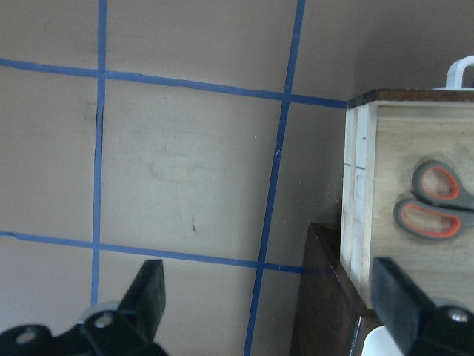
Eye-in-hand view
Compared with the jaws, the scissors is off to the right.
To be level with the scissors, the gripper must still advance 8 inches.
